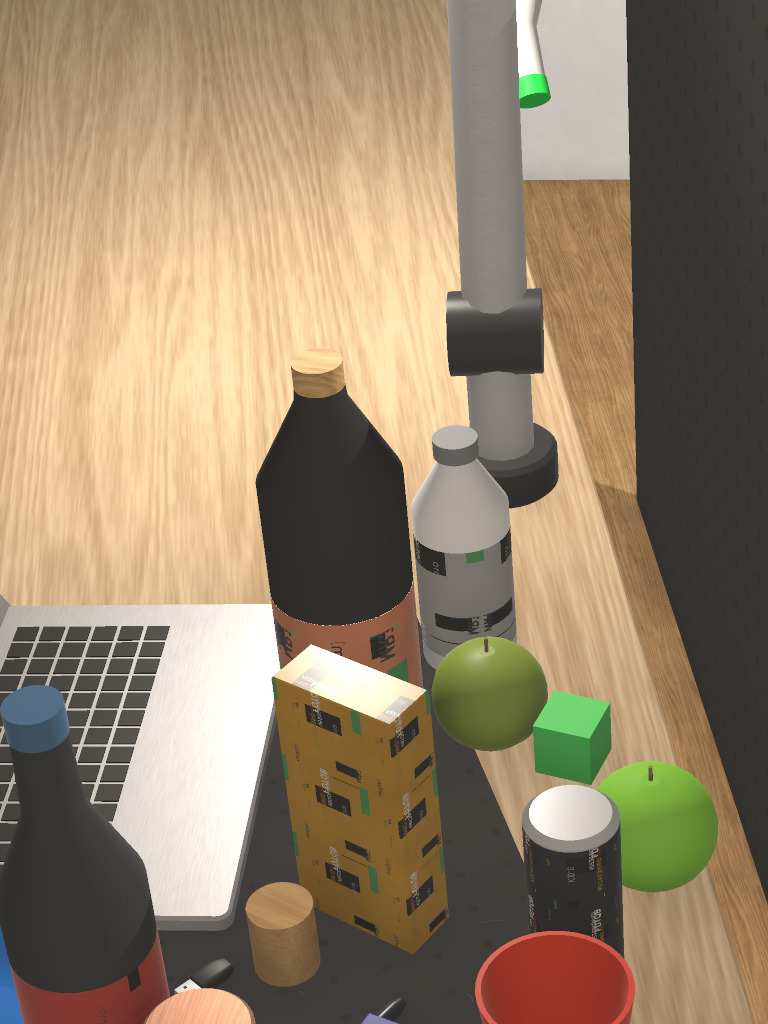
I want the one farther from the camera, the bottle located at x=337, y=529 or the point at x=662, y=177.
the point at x=662, y=177

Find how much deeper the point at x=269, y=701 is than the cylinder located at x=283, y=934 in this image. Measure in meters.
0.23 metres

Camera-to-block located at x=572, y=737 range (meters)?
1.41 metres

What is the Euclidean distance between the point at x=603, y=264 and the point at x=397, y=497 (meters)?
2.74 metres

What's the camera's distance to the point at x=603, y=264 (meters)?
3.98 metres

